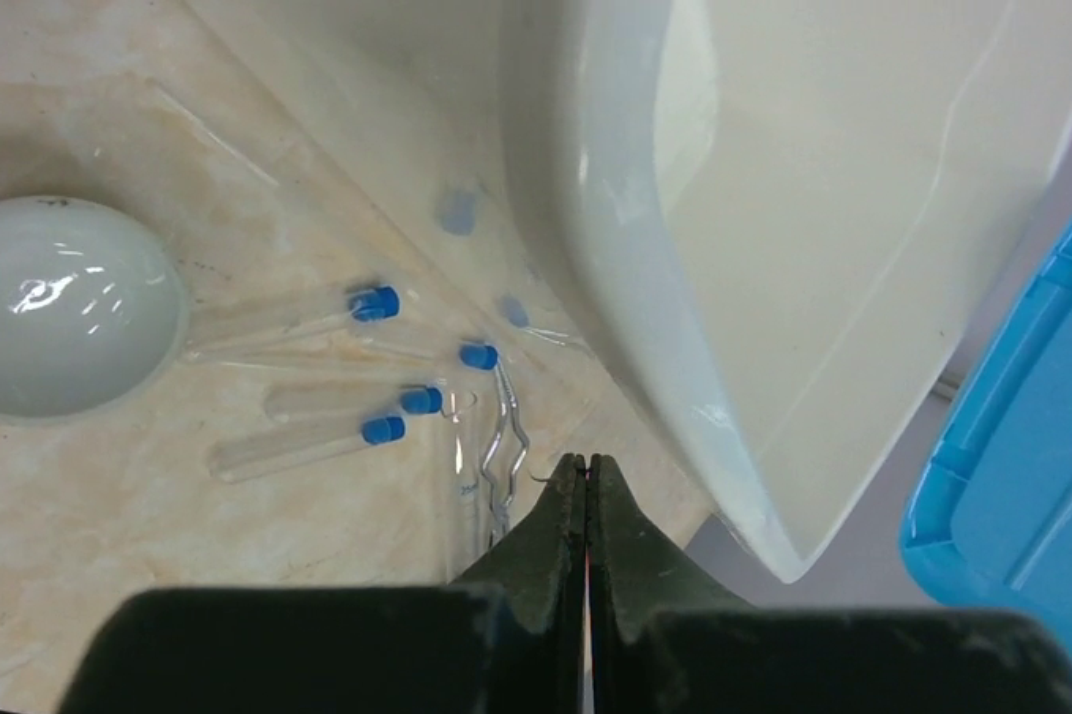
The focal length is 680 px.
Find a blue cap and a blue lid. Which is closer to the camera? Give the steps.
Blue cap: at (373, 304), depth: about 26.9 cm
Blue lid: at (1061, 528), depth: about 31.7 cm
Compare the depths: 26.9 < 31.7
Answer: blue cap
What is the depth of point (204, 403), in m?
0.24
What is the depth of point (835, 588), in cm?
80.9
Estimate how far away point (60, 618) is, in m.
0.24
